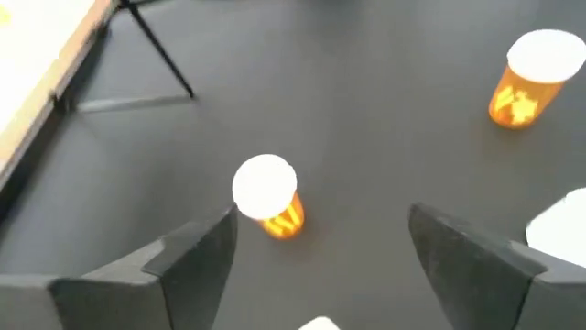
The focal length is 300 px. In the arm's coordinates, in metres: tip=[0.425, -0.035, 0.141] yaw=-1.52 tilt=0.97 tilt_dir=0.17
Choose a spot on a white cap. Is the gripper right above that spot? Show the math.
White cap: at (546, 56)
Spot straight below the gripper: (343, 299)
Error right in the image ≈ 0.168 m
Error up in the image ≈ 0.146 m
Image right, in the arm's axes = (cos(yaw), sin(yaw)) = (cos(-1.52), sin(-1.52)) = (0.051, -0.999)
Image up, in the arm's axes = (-sin(yaw), cos(yaw)) = (0.999, 0.051)
Move = error right × image right + error up × image up = 0.168 × (0.051, -0.999) + 0.146 × (0.999, 0.051) = (0.154, -0.160) m
New position = tip + move = (0.425, -0.035) + (0.154, -0.160) = (0.579, -0.195) m
Length of the move = √(0.154² + (-0.160)²) = 0.222 m
Lined up (within 0.02 m)? 0.222 ≥ 0.02, so no
